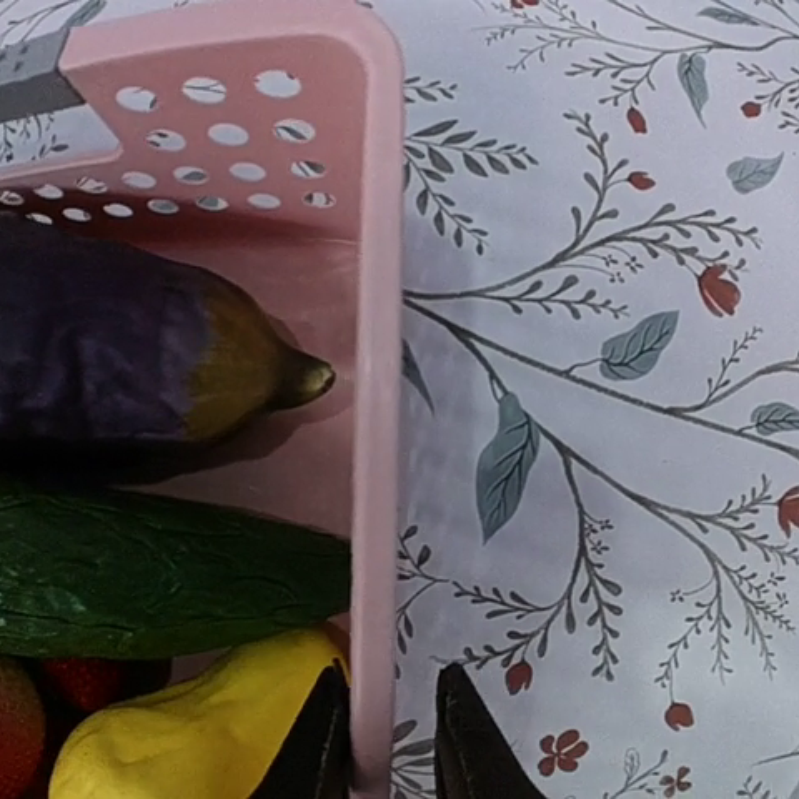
> If you index the photo as a matrix with rows counted from the top, does the grey handle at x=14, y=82 sit in an earlier row than the green cucumber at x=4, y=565? Format: JSON
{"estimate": "yes"}
> In the camera view, is neither 'the gripper is right of the grey handle' nor 'the grey handle is left of the gripper' false? Format: JSON
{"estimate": "yes"}
> To extend this photo's scene beyond the gripper, continuing away from the green cucumber, should I add canvas on the left or right edge? Format: JSON
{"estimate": "right"}
